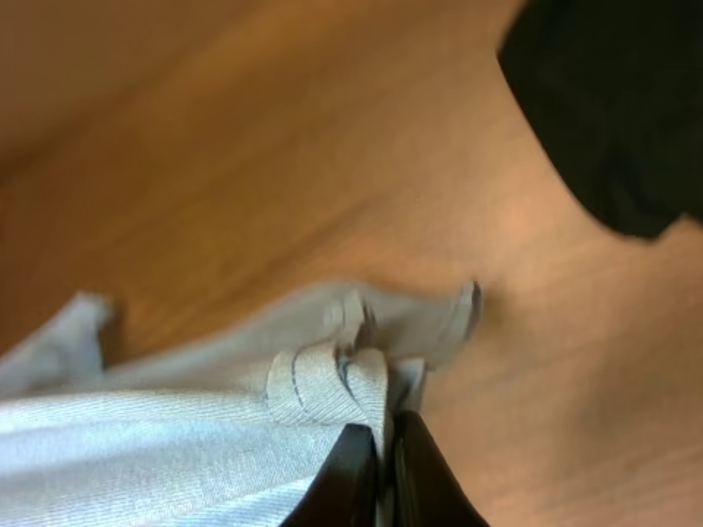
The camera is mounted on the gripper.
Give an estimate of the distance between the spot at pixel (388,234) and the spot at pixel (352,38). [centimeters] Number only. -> 19.5
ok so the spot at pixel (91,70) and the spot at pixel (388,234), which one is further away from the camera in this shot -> spot at pixel (91,70)
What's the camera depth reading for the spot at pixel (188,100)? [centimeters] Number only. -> 53.7
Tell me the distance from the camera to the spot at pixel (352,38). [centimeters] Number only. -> 45.6
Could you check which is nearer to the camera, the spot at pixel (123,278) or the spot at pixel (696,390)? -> spot at pixel (696,390)
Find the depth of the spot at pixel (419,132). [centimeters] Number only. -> 42.5
